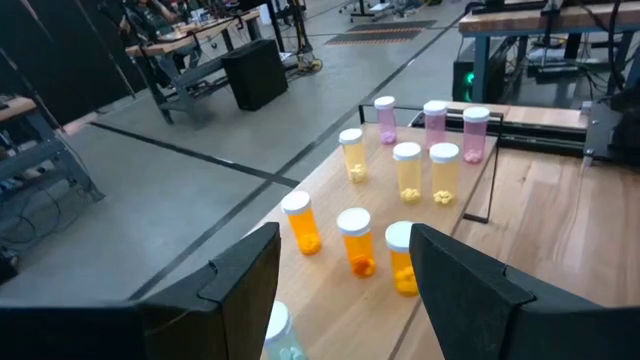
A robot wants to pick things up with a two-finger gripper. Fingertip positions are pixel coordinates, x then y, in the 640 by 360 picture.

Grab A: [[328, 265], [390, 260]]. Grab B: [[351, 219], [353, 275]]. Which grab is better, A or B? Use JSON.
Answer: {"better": "B", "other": "blocked"}

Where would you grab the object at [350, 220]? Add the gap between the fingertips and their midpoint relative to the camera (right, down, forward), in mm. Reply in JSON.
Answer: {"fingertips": [[331, 249], [386, 239]], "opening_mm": 47, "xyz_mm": [31, 52, 271]}

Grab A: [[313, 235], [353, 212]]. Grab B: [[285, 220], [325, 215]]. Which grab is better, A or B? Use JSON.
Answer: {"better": "B", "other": "finger_hits_object"}

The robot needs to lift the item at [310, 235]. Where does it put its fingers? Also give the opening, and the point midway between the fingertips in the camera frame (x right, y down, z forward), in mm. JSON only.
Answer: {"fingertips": [[279, 232], [327, 217]], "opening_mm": 47, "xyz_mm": [-17, 40, 305]}

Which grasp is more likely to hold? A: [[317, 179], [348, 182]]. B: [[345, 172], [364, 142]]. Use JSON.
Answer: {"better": "B", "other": "misses"}

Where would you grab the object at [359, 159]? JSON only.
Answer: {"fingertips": [[335, 160], [374, 153]]}

